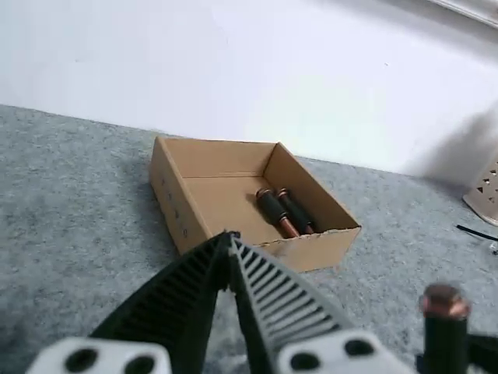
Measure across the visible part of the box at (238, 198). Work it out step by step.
Physical size ≈ 19.0 cm
Edges: (152, 186), (352, 216)
Size in the image = √((352 − 152)² + (216 − 186)²) = 202 px
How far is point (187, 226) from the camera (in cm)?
27.2
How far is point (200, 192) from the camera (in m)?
0.37
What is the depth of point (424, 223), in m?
0.46
